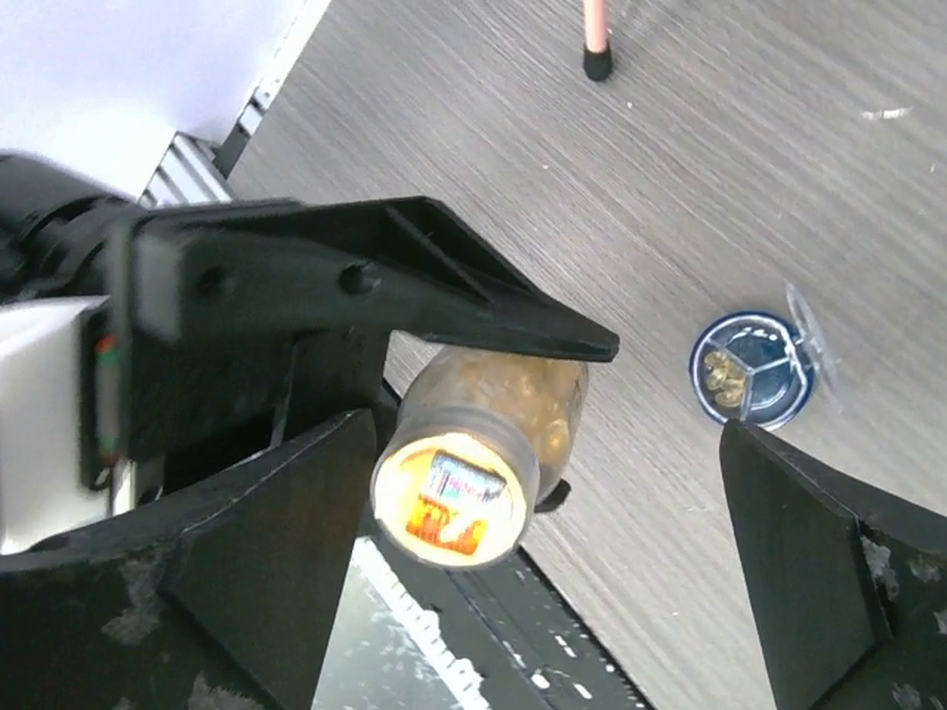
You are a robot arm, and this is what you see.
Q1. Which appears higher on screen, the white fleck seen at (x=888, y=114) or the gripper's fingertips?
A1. The white fleck seen at (x=888, y=114)

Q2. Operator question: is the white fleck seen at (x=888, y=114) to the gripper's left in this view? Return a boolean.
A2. False

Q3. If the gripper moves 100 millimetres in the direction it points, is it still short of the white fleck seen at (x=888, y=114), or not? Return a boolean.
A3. True

